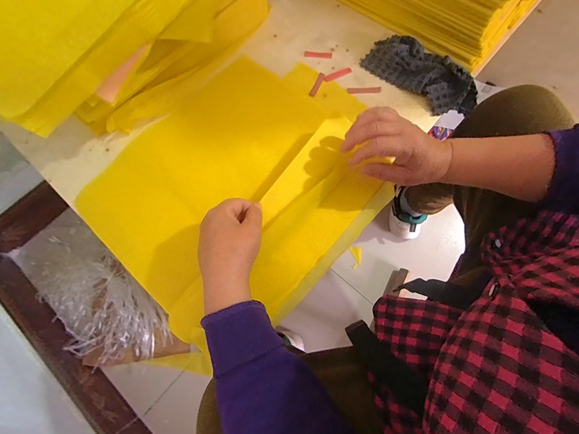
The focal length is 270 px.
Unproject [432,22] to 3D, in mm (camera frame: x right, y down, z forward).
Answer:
(231, -315, 430)

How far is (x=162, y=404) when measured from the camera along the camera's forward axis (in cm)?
68.7

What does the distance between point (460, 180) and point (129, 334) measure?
0.82m

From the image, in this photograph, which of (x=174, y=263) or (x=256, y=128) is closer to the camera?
(x=174, y=263)

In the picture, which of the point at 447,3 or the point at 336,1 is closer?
the point at 447,3

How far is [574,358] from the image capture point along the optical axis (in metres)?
0.15

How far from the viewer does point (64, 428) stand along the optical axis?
1.730ft

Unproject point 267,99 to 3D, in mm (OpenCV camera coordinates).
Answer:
(-35, -190, 431)

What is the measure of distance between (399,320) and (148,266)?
1.054 ft

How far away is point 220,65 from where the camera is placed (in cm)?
46.5

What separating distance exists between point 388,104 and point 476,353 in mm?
366

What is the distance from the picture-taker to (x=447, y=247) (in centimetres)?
77.3

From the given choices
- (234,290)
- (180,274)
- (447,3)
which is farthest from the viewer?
(447,3)

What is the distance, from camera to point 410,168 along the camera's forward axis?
0.31 metres

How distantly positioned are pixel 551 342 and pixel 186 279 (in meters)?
0.34

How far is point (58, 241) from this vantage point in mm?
794

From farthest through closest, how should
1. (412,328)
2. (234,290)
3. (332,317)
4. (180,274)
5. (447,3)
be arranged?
(332,317), (447,3), (180,274), (412,328), (234,290)

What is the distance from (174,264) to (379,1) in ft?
1.78

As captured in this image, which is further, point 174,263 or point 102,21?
point 174,263

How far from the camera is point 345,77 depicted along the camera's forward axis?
1.462 ft

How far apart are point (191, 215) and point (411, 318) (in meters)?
0.31

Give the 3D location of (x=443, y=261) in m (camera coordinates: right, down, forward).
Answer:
(0.441, 0.128, 0.763)

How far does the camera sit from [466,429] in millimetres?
173
